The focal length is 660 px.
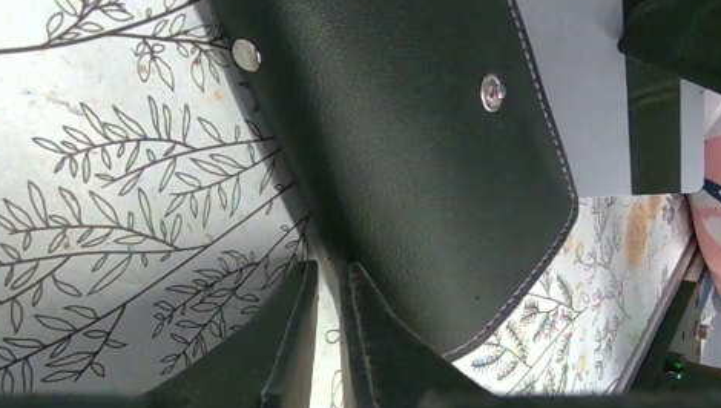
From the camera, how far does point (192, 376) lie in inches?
3.34

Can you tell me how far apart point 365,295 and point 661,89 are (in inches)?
4.08

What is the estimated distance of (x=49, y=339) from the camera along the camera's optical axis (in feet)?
0.345

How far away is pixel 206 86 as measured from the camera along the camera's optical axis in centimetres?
12.7

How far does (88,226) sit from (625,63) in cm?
13.5

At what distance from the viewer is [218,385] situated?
0.080 m

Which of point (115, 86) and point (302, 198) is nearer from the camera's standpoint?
point (115, 86)

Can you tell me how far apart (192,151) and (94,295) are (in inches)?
1.27

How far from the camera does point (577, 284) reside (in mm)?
299

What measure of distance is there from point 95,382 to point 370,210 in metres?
0.062

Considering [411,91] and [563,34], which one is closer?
[411,91]

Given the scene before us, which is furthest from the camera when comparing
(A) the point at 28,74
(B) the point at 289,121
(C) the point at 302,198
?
(C) the point at 302,198

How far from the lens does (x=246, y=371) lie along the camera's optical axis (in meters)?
0.086

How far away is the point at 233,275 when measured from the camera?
13.6cm

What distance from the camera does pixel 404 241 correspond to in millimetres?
145

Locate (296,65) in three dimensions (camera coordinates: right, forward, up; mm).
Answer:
(-12, 123, 26)

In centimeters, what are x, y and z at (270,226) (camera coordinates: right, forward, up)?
(-2.0, 14.3, -0.5)

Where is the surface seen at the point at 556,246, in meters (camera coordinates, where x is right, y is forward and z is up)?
(0.053, 0.182, -0.011)

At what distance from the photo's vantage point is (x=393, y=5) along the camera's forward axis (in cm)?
13.3

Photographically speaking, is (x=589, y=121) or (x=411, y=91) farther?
(x=589, y=121)

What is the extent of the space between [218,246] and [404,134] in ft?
0.148

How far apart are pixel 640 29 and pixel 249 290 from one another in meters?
0.111

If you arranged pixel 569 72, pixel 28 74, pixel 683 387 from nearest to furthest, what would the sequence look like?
pixel 28 74 → pixel 569 72 → pixel 683 387
